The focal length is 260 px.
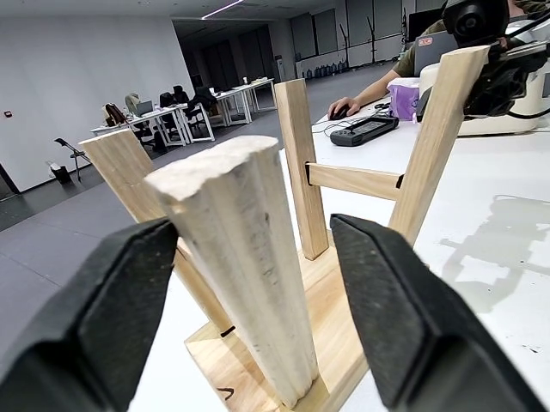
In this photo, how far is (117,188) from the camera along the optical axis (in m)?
0.13

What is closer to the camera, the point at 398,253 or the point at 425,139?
the point at 398,253

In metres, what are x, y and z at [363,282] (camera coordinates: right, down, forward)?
(0.028, 0.021, 0.078)

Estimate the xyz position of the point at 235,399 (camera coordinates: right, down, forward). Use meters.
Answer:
(-0.024, 0.138, 0.193)

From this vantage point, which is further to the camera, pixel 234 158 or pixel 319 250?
pixel 319 250

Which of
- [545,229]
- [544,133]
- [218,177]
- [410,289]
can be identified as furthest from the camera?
[544,133]

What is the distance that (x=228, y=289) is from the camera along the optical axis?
107mm

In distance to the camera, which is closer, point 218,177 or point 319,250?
point 218,177

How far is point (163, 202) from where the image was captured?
83 millimetres

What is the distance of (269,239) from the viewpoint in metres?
0.11

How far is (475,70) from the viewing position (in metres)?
0.16

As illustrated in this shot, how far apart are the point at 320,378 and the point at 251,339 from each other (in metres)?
0.10

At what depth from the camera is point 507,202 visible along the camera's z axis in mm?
357

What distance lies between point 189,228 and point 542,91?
0.78m

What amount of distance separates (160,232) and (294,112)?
0.602ft

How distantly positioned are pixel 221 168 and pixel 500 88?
243 mm

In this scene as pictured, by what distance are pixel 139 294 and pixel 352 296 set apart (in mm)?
67

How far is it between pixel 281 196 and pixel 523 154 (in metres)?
0.58

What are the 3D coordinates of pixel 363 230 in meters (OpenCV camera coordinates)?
(0.029, 0.005, 0.081)

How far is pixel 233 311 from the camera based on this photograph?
11.7 centimetres

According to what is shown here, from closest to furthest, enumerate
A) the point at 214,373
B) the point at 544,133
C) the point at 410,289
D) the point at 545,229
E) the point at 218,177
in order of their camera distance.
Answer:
1. the point at 410,289
2. the point at 218,177
3. the point at 214,373
4. the point at 545,229
5. the point at 544,133

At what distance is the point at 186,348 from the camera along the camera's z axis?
0.24 meters

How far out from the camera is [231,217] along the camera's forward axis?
9.1 centimetres
